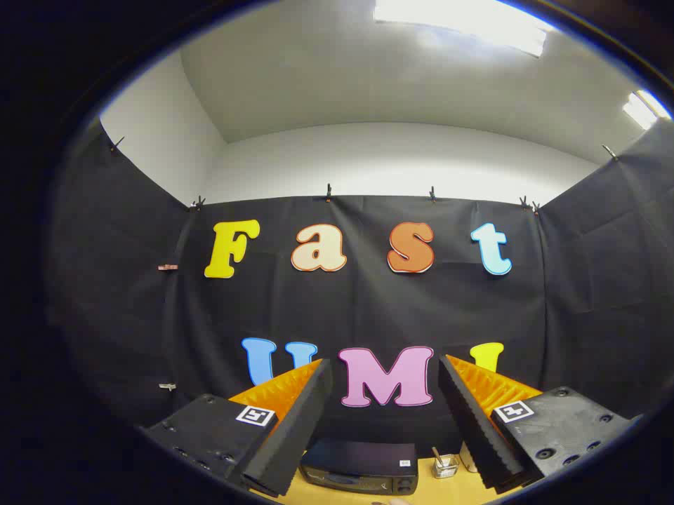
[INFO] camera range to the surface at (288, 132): 170.7 centimetres.
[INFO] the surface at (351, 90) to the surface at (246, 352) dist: 195.9 centimetres.
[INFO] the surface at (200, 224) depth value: 99.3 centimetres.
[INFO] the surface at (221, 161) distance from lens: 172.6 centimetres.
